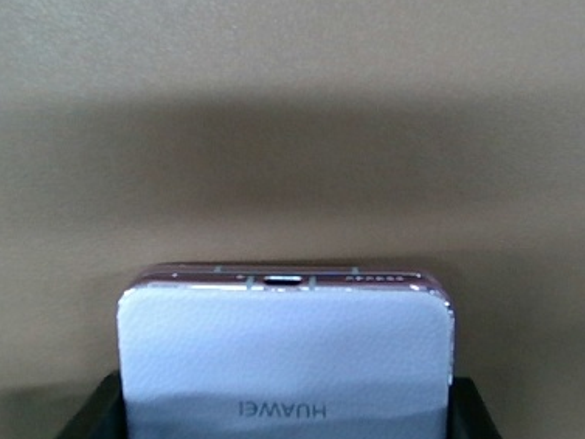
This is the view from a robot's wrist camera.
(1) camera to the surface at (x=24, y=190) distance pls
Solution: 14.1 centimeters
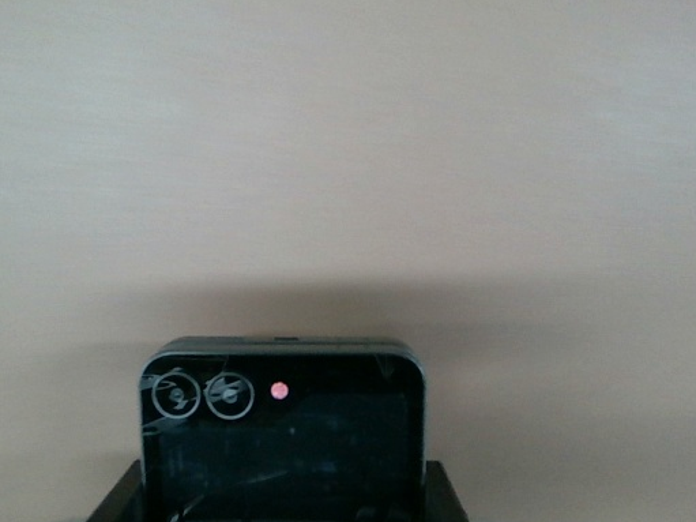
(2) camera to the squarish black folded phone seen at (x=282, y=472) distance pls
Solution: 13.3 centimeters
